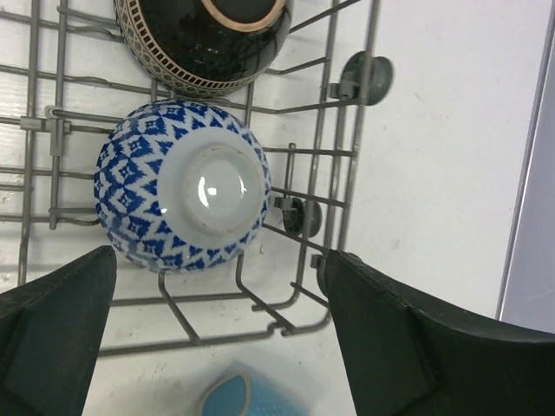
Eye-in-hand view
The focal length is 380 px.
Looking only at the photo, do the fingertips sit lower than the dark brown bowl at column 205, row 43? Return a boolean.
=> True.
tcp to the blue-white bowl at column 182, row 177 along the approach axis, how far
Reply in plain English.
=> The remaining forward travel before the fingers are even with the blue-white bowl at column 182, row 177 is 5.6 cm.
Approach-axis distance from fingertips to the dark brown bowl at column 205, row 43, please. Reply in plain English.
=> In the pointing direction, the distance still to close between the jaws and the dark brown bowl at column 205, row 43 is 11.8 cm.
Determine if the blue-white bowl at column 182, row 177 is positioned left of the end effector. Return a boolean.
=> True
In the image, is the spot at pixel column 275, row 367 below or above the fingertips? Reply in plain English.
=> The spot at pixel column 275, row 367 appears below the fingertips in the image.
